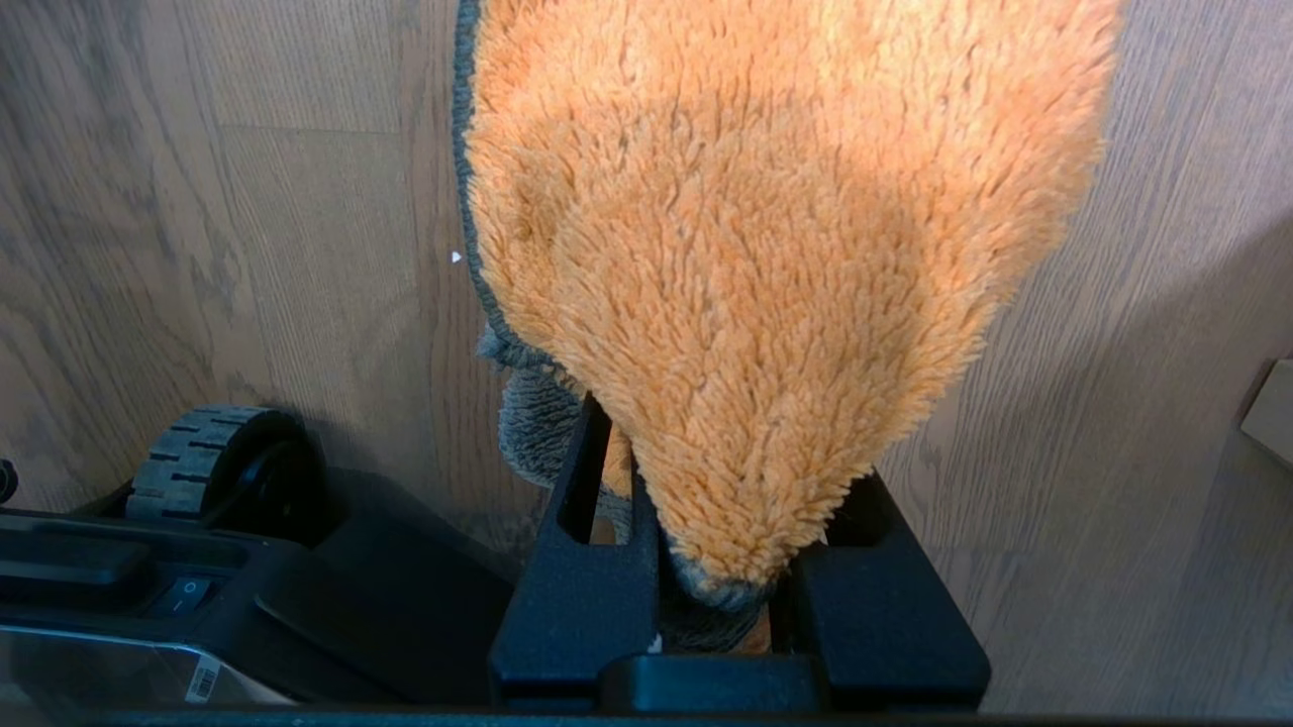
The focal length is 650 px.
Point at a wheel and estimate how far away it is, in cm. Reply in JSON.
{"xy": [230, 473], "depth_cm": 44.8}
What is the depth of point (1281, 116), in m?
0.36
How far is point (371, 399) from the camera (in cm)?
51.1
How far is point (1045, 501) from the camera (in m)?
0.48
